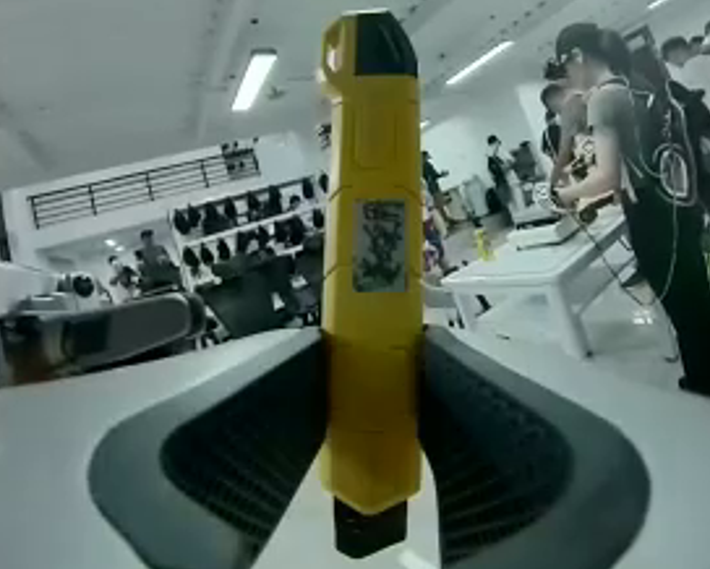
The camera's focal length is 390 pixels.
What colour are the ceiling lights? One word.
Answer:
White
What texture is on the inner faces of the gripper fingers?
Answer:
Ridged, with rows of fine ribs
Is the spot at column 95, row 147 further back in the scene than the spot at column 544, row 236?
Answer:
yes
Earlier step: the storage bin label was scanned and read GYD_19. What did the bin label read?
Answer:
The bin label read GYD_19.
Is the separation between the spot at column 14, row 131 and the camera under 180 centimeters?
Answer:
no
depth from camera for the spot at column 311, row 56
Answer:
357 centimeters
Depth to the yellow utility knife near column 369, row 264, please.
Answer:
10 centimeters
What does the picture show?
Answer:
A gripper holds a yellow utility knife upright above a white surface, in a busy room with people, tables and equipment.
